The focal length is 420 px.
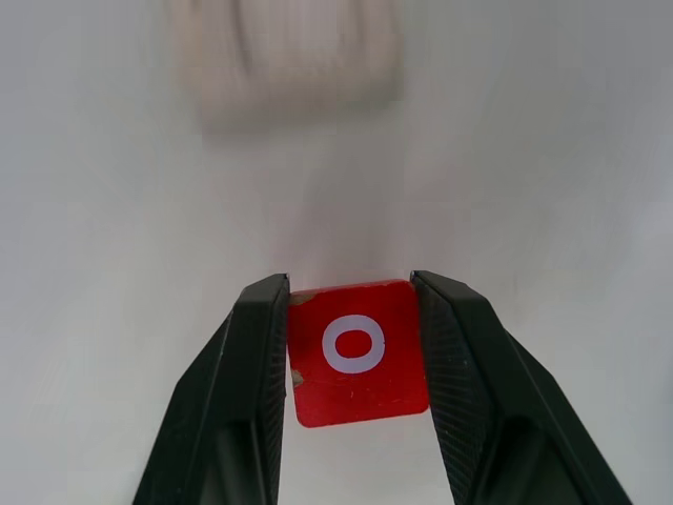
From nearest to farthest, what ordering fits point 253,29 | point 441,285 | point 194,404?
point 194,404
point 441,285
point 253,29

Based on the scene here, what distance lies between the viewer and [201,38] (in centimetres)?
12.1

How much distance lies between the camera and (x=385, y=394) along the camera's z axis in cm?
10.0

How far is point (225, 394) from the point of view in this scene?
61mm

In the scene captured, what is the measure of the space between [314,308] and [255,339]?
0.096 ft

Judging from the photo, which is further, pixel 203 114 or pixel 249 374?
pixel 203 114

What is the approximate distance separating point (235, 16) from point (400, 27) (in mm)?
48

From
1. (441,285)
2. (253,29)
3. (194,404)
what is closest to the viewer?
(194,404)

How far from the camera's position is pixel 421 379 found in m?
0.100

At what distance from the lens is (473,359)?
6.4cm

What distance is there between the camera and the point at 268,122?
0.124 m

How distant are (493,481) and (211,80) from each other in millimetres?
121

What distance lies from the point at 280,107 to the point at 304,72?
0.013m

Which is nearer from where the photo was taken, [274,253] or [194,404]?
[194,404]

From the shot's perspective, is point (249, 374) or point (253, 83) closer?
point (249, 374)

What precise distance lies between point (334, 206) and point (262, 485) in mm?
82

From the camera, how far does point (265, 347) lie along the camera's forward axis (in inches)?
2.64

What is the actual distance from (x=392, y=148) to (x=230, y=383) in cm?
8.8

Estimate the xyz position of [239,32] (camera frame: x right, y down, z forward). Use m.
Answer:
(-0.027, -0.065, 0.121)

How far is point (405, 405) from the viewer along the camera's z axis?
0.101 metres

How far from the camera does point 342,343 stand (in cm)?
9.7

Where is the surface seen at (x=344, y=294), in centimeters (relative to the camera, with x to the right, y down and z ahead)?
(0.3, 1.0, 9.6)

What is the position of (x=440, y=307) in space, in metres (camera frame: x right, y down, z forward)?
(0.021, 0.011, 0.080)
